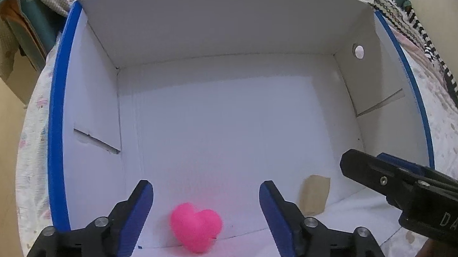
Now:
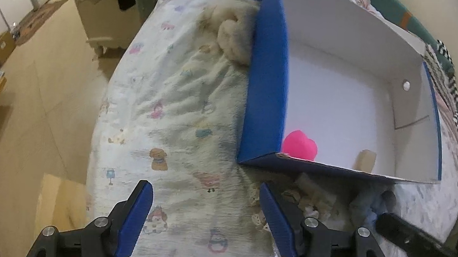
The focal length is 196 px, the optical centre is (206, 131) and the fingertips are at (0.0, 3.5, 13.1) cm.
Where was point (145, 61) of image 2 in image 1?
[31, 154]
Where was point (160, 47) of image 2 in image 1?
[37, 133]
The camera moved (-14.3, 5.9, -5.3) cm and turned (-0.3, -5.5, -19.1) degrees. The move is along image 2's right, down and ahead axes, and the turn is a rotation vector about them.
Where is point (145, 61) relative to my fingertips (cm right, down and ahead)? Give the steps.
In image 1: (31, 154)
Lens distortion: too large to triangulate
Estimated depth ≈ 27.8 cm
Right of the camera ≈ -9.3 cm
Down from the camera ≈ -10.8 cm
From the fingertips = (right, down, depth) - fingertips = (-9.3, -10.8, 27.8) - (0.0, 3.5, 13.1) = (-9.3, -14.3, 14.7) cm
Would the fingertips close on that exact spot? no
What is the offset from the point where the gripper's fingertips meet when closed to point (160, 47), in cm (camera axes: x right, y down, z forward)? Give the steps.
In image 1: (37, 133)
Lens distortion: too large to triangulate
Estimated depth ≈ 28.6 cm
Right of the camera ≈ -7.2 cm
Down from the camera ≈ -13.5 cm
From the fingertips = (right, down, depth) - fingertips = (-7.2, -13.5, 28.6) - (0.0, 3.5, 13.1) = (-7.2, -17.0, 15.5) cm
Would the fingertips close on that exact spot? no
